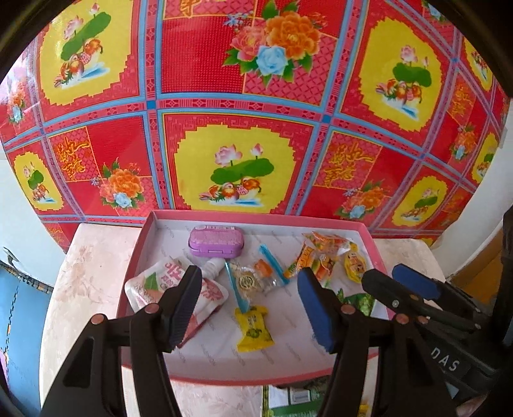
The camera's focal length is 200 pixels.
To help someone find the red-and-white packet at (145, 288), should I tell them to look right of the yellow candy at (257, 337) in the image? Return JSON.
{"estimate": "no"}
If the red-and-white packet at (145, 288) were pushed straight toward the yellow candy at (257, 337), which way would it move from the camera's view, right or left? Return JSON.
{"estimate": "right"}
